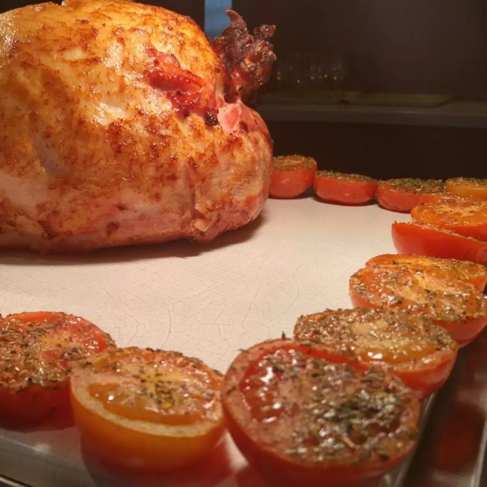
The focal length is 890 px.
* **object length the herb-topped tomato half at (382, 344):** 7 centimeters
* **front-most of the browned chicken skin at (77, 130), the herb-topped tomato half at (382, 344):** the herb-topped tomato half
